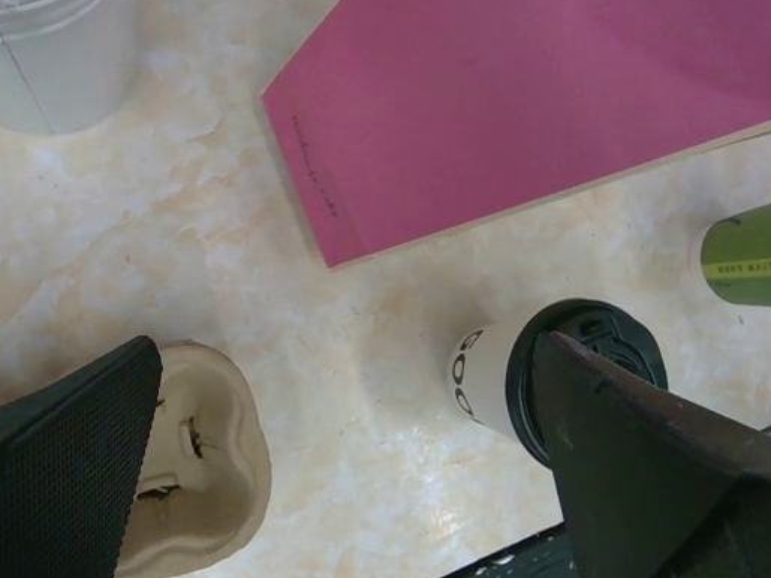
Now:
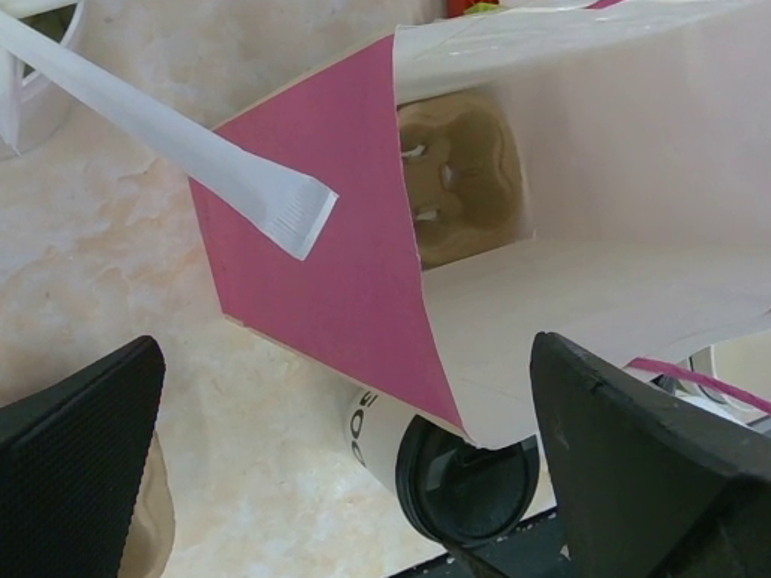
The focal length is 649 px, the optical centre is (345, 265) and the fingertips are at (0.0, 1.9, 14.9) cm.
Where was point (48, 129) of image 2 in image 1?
[115, 97]
